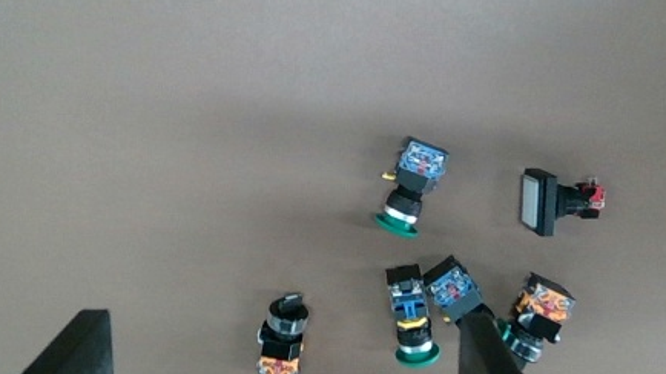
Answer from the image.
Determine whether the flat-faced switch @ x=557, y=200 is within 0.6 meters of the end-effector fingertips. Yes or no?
yes
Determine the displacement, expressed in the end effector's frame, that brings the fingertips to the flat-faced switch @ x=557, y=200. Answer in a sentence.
It's 0.200 meters to the right, 0.049 meters down and 0.317 meters forward in the gripper's frame.
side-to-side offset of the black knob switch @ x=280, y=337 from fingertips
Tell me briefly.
0.029 meters to the left, roughly.
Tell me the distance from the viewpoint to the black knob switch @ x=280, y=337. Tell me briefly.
About 0.508 meters from the camera.
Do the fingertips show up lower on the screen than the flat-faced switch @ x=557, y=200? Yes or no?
Yes.
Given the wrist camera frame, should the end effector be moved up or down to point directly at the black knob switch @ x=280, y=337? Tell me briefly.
Down, in the camera frame.
